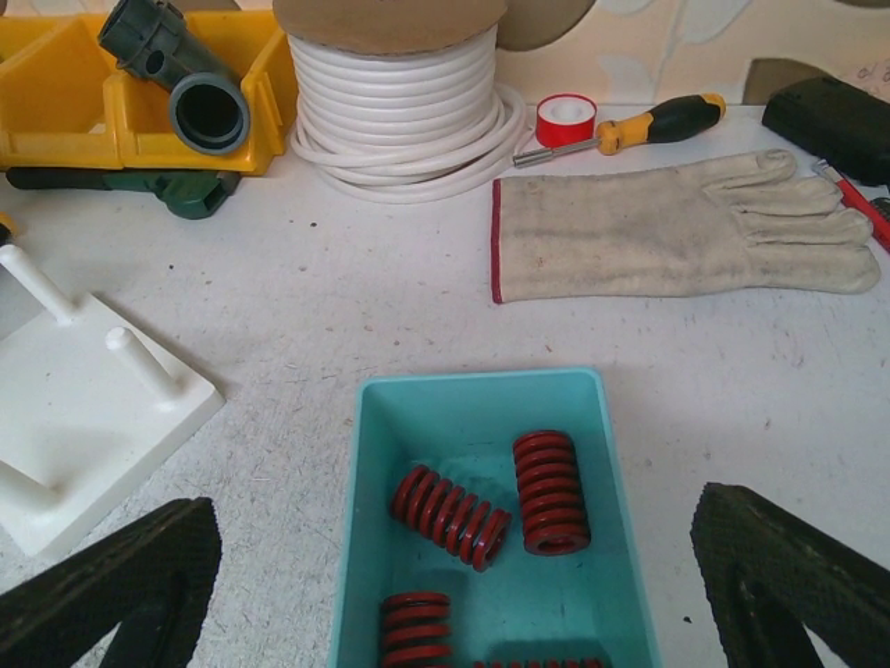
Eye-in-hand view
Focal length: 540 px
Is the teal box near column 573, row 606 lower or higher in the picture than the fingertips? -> In the picture, the teal box near column 573, row 606 appears lower than the fingertips.
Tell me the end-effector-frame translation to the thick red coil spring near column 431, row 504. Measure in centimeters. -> Measured from the fingertips in the gripper frame, the thick red coil spring near column 431, row 504 lies 0.7 centimeters to the left, 10.9 centimeters down and 11.4 centimeters forward.
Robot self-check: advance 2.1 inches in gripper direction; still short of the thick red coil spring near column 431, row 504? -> yes
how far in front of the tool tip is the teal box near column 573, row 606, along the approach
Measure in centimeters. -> Around 9.0 centimeters forward.
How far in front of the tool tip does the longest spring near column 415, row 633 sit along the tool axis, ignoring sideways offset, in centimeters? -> Roughly 6.9 centimeters ahead of the tips.
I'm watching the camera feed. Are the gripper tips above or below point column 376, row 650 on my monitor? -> The gripper tips appear above point column 376, row 650 in the image.
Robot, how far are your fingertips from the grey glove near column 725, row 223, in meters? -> Approximately 0.336 meters.
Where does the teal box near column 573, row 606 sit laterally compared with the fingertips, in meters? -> For the teal box near column 573, row 606: 0.057 meters to the right.
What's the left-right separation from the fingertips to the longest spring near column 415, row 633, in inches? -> Best guess: 0.5 inches to the left.
